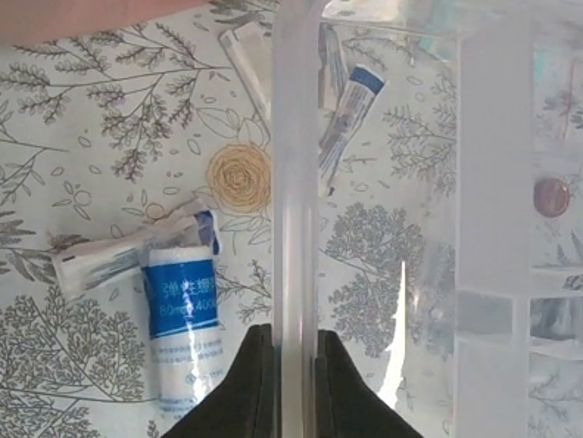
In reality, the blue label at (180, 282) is 31 mm wide.
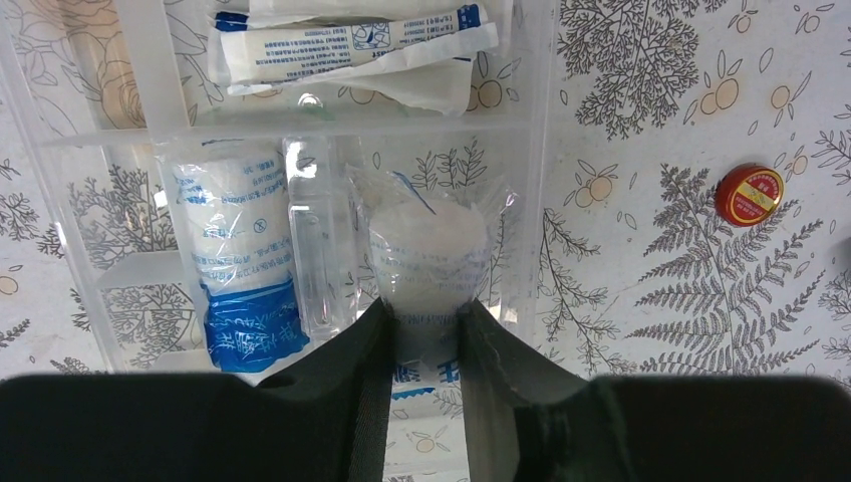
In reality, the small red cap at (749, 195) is 27 mm wide.
